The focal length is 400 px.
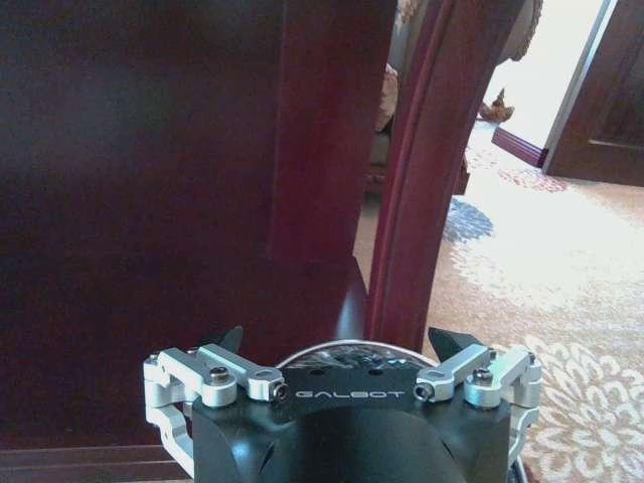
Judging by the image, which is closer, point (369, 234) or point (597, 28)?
point (369, 234)

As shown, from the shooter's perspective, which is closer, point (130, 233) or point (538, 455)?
point (538, 455)

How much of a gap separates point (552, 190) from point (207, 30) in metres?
1.54

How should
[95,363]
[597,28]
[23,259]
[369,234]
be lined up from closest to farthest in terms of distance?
[95,363]
[23,259]
[369,234]
[597,28]

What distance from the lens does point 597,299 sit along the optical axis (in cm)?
97.2

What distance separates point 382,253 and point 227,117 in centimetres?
41.9

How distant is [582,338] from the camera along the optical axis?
0.83 meters

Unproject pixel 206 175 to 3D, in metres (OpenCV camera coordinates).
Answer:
(-0.209, -0.130, 0.749)

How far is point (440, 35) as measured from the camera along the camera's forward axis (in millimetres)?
324

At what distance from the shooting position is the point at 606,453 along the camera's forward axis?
1.979 ft

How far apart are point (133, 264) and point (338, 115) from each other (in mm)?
496

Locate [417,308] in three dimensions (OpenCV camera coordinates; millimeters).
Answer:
(119, 77, 467)

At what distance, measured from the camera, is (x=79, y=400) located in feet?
1.73

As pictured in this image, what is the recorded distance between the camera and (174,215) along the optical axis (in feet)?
2.56

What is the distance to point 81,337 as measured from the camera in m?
0.62

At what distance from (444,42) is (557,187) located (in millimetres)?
1637

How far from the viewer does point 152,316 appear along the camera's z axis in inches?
26.53

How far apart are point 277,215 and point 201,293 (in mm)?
212

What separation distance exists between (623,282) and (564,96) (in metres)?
1.04

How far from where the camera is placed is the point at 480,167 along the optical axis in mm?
1817

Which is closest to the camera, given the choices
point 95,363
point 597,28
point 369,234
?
point 95,363

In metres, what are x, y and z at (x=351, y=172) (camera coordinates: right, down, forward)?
(0.068, -0.138, 0.766)
